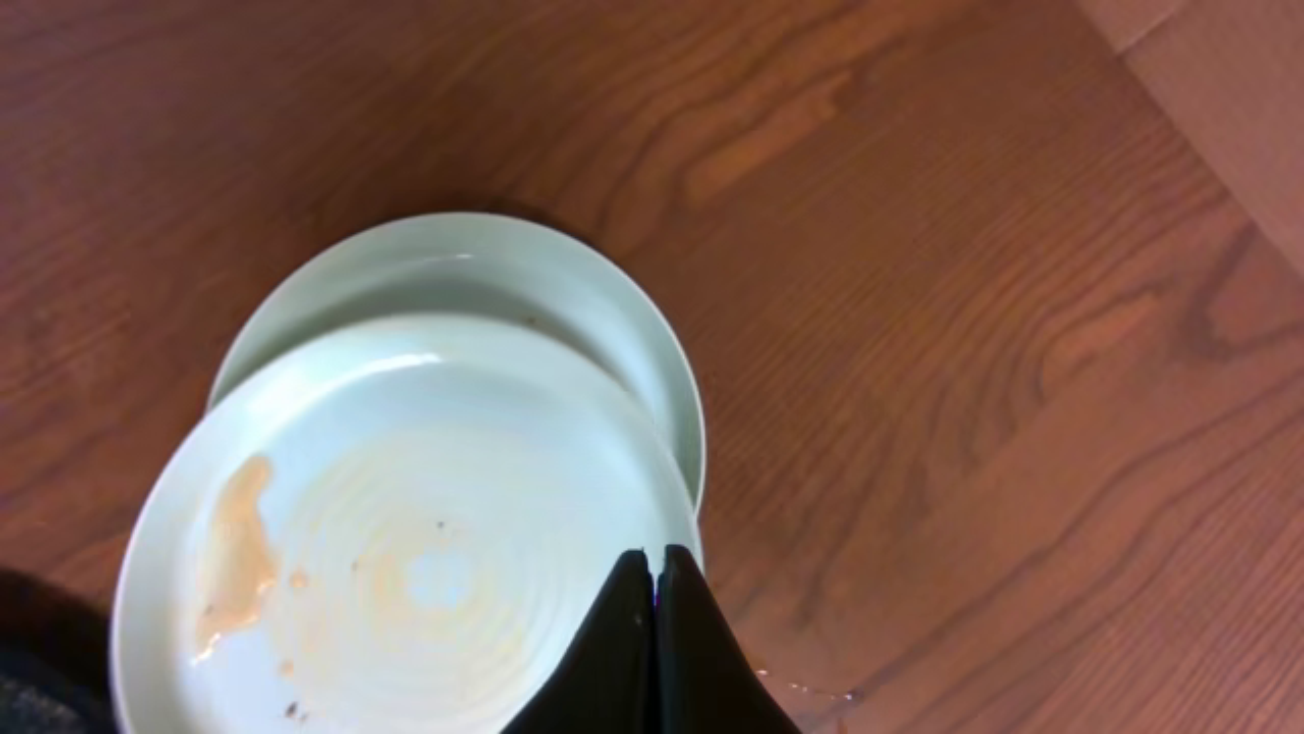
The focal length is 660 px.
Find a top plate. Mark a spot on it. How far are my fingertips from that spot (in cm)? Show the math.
Where the fingertips would meet: at (644, 607), depth ~ 9.5 cm
Top plate: at (404, 498), depth ~ 23.5 cm
Forward = object depth - fingertip depth = 23.5 - 9.5 = 14.0 cm
Right of the fingertips ~ -8.6 cm
Down from the fingertips ~ 1.3 cm
Distance = sqrt(forward**2 + right**2 + down**2) = sqrt(14.0**2 + (-8.6)**2 + 1.3**2) = 16.5 cm
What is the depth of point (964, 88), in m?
0.360
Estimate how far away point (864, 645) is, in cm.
28.5
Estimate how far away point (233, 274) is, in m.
0.273
